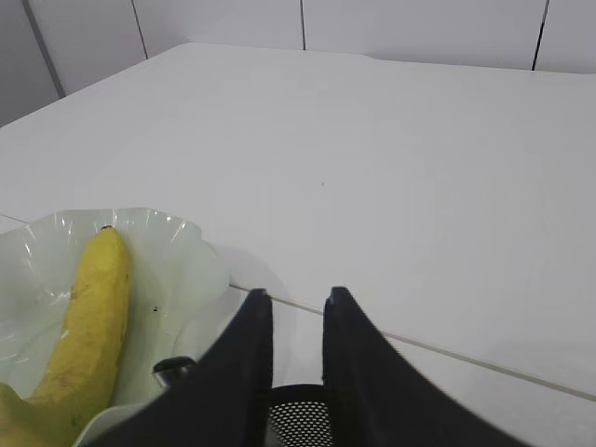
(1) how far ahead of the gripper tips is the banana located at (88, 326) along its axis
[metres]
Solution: 0.143
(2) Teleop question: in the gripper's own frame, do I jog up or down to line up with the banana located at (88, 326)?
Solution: down
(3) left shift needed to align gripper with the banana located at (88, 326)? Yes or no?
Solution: yes
